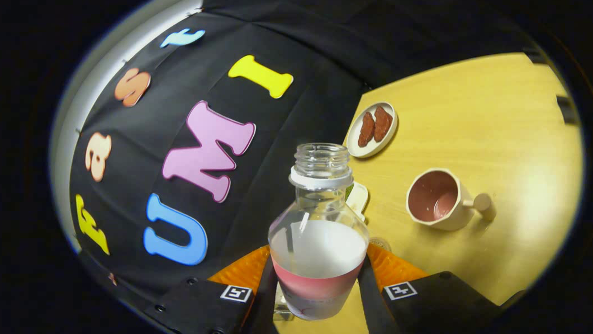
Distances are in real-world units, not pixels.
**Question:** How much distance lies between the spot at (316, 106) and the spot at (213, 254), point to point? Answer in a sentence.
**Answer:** The Euclidean distance from the spot at (316, 106) to the spot at (213, 254) measures 84.8cm.

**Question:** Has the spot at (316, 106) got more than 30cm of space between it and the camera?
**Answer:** yep

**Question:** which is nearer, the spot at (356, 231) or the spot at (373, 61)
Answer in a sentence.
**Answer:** Between the spot at (356, 231) and the spot at (373, 61), the lens is nearest to the spot at (356, 231).

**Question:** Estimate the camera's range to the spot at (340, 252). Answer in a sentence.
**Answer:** The distance from the camera to the spot at (340, 252) comes out to 8.6cm.

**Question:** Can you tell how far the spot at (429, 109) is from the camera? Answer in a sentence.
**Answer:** The picture puts the spot at (429, 109) at a depth of 34.5cm.

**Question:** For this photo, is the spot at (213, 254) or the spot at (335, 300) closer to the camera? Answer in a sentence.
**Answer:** Between the spot at (213, 254) and the spot at (335, 300), the one more in the foreground is the spot at (335, 300).

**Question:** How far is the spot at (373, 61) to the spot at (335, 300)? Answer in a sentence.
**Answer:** A string stretched from the spot at (373, 61) to the spot at (335, 300) would measure 105.9cm.

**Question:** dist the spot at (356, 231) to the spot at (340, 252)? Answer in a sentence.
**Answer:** The direct distance between the spot at (356, 231) and the spot at (340, 252) works out to 1.6cm.

